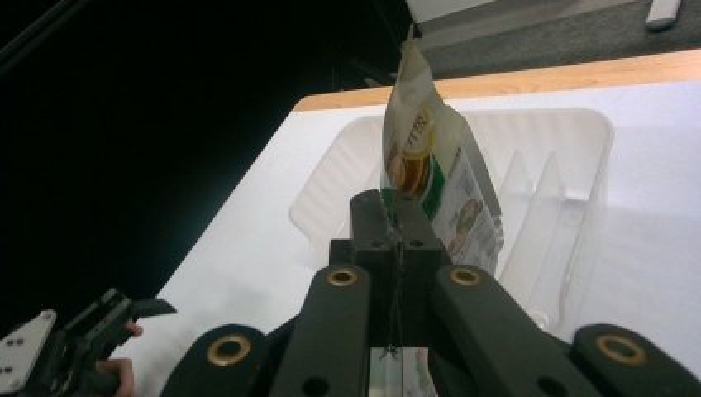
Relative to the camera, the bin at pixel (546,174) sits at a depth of 0.261 m.
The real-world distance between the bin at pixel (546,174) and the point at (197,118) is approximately 0.905 m.
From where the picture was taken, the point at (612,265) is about 0.248 m away.
